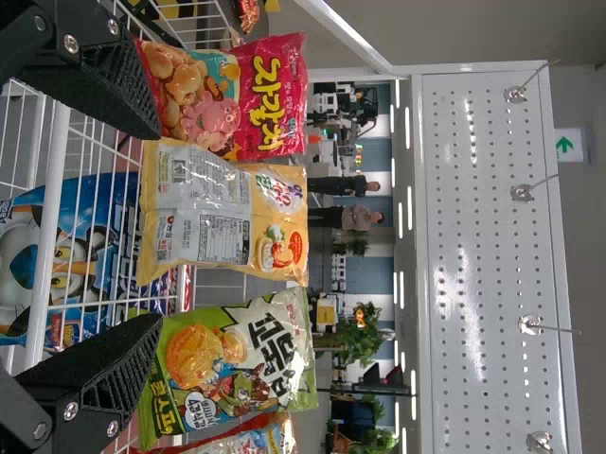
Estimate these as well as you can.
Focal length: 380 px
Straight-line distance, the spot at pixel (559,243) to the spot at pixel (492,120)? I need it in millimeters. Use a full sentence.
distance from the spot at pixel (559,243) to the spot at pixel (492,120) is roughly 190 mm
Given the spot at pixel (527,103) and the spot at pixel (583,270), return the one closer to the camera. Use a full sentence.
Between the spot at pixel (583,270) and the spot at pixel (527,103), the nearer to the camera turns out to be the spot at pixel (527,103).
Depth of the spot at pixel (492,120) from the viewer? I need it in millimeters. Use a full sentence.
Relative to the camera, the spot at pixel (492,120) sits at a depth of 522 mm.
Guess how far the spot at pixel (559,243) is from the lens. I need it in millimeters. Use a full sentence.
The distance from the camera to the spot at pixel (559,243) comes out to 492 mm.
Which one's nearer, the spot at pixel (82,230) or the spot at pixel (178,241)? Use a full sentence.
Of the spot at pixel (82,230) and the spot at pixel (178,241), the shallower in depth is the spot at pixel (178,241).
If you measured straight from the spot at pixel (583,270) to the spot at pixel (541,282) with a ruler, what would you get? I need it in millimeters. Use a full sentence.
A string stretched from the spot at pixel (583,270) to the spot at pixel (541,282) would measure 2356 mm.
